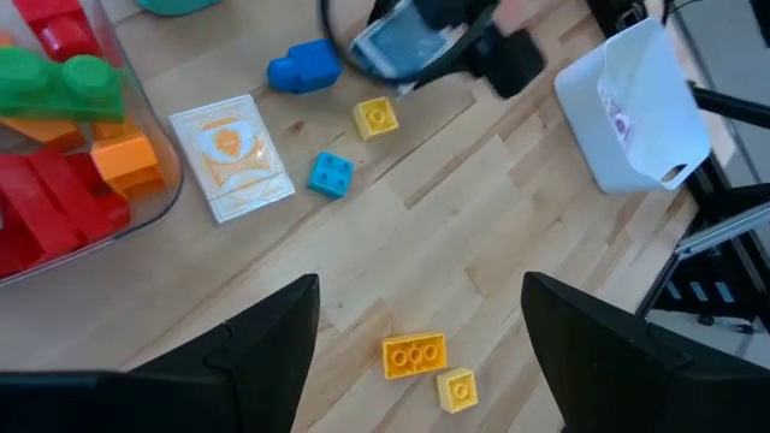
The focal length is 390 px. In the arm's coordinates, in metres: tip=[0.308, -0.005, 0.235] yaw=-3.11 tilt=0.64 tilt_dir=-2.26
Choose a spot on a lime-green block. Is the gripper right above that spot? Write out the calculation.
Lime-green block: at (70, 90)
Spot straight below the gripper: (273, 274)
Offset right in the picture ≈ -0.133 m
Offset up in the picture ≈ 0.111 m
Picture right, in the arm's axes = (cos(yaw), sin(yaw)) = (cos(-3.11), sin(-3.11)) = (-1.000, -0.032)
Picture up, in the arm's axes = (-sin(yaw), cos(yaw)) = (0.032, -1.000)
Move = offset right · picture right + offset up · picture up = -0.133 · (-1.000, -0.032) + 0.111 · (0.032, -1.000) = (0.137, -0.107) m
New position = tip + move = (0.308, -0.005) + (0.137, -0.107) = (0.445, -0.112) m
Distance to move = √(0.137² + (-0.107)²) = 0.174 m
Lined up (within 0.02 m)? 0.174 ≥ 0.02, so no
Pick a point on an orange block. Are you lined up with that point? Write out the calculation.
Orange block: at (124, 155)
Spot straight below the gripper: (273, 274)
Offset right in the picture ≈ -0.103 m
Offset up in the picture ≈ 0.074 m
Picture right, in the arm's axes = (cos(yaw), sin(yaw)) = (cos(-3.11), sin(-3.11)) = (-1.000, -0.032)
Picture up, in the arm's axes = (-sin(yaw), cos(yaw)) = (0.032, -1.000)
Move = offset right · picture right + offset up · picture up = -0.103 · (-1.000, -0.032) + 0.074 · (0.032, -1.000) = (0.105, -0.071) m
New position = tip + move = (0.308, -0.005) + (0.105, -0.071) = (0.413, -0.076) m
Distance to move = √(0.105² + (-0.071)²) = 0.127 m
Lined up (within 0.02 m)? 0.127 ≥ 0.02, so no
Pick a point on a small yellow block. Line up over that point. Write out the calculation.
Small yellow block: at (375, 119)
Spot straight below the gripper: (273, 274)
Offset right in the picture ≈ 0.090 m
Offset up in the picture ≈ 0.146 m
Picture right, in the arm's axes = (cos(yaw), sin(yaw)) = (cos(-3.11), sin(-3.11)) = (-1.000, -0.032)
Picture up, in the arm's axes = (-sin(yaw), cos(yaw)) = (0.032, -1.000)
Move = offset right · picture right + offset up · picture up = 0.090 · (-1.000, -0.032) + 0.146 · (0.032, -1.000) = (-0.085, -0.149) m
New position = tip + move = (0.308, -0.005) + (-0.085, -0.149) = (0.223, -0.154) m
Distance to move = √((-0.085)² + (-0.149)²) = 0.172 m
Lined up before moving (within 0.02 m)? 0.172 ≥ 0.02, so no
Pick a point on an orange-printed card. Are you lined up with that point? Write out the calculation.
Orange-printed card: at (244, 179)
Spot straight below the gripper: (273, 274)
Offset right in the picture ≈ -0.028 m
Offset up in the picture ≈ 0.076 m
Picture right, in the arm's axes = (cos(yaw), sin(yaw)) = (cos(-3.11), sin(-3.11)) = (-1.000, -0.032)
Picture up, in the arm's axes = (-sin(yaw), cos(yaw)) = (0.032, -1.000)
Move = offset right · picture right + offset up · picture up = -0.028 · (-1.000, -0.032) + 0.076 · (0.032, -1.000) = (0.030, -0.075) m
New position = tip + move = (0.308, -0.005) + (0.030, -0.075) = (0.338, -0.080) m
Distance to move = √(0.030² + (-0.075)²) = 0.081 m
Lined up (within 0.02 m)? 0.081 ≥ 0.02, so no
